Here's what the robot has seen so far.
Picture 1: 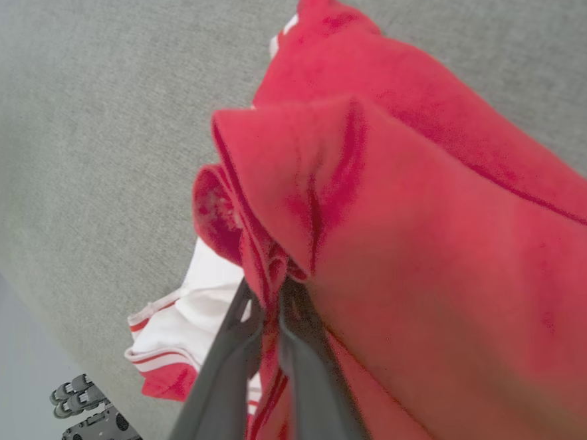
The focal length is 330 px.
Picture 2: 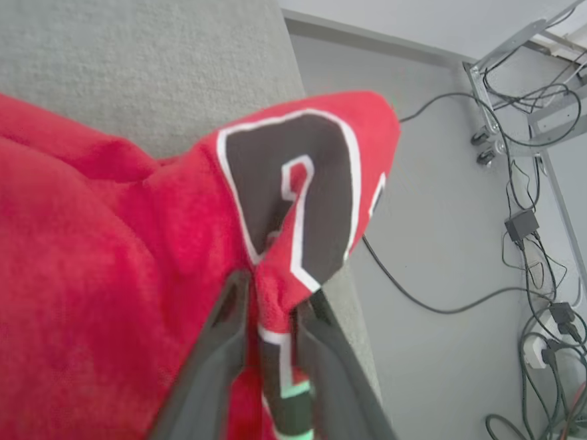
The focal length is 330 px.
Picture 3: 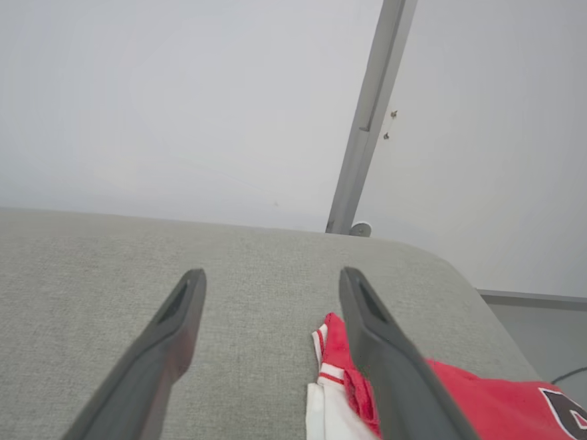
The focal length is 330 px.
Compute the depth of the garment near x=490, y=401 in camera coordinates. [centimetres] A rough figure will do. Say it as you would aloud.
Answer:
Twenty-four centimetres.
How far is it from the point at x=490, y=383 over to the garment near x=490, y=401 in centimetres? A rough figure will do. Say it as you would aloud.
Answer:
Three centimetres.
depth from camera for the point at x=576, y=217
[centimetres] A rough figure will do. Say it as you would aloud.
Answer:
Eighty-two centimetres.
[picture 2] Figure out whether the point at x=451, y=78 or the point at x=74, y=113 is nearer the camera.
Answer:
The point at x=74, y=113.
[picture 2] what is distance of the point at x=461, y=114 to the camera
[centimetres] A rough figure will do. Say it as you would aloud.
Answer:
Ninety-five centimetres.
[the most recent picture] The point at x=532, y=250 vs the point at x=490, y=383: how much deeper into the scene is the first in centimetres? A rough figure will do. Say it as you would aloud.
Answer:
Sixty centimetres.
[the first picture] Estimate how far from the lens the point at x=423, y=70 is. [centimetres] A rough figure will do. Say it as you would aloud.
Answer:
Twelve centimetres.
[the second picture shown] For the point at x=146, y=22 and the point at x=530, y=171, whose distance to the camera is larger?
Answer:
The point at x=530, y=171.
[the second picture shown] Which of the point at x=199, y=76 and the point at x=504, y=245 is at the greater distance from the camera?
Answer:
The point at x=504, y=245.
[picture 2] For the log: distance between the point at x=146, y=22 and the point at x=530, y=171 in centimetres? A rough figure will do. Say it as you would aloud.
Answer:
One hundred fourteen centimetres.
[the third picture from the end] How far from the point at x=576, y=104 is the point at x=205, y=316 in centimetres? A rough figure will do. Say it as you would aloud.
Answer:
Sixteen centimetres.
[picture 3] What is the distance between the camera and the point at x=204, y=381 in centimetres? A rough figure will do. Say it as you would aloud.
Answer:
Twenty-four centimetres.
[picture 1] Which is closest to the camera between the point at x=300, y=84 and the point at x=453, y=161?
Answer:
The point at x=453, y=161.
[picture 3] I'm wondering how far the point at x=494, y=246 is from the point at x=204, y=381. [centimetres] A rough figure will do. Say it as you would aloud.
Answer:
Eighty-two centimetres.
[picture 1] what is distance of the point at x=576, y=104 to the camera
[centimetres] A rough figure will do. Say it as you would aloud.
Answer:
Twelve centimetres.
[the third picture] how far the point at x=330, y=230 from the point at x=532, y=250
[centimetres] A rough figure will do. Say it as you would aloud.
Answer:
Fifty-five centimetres.
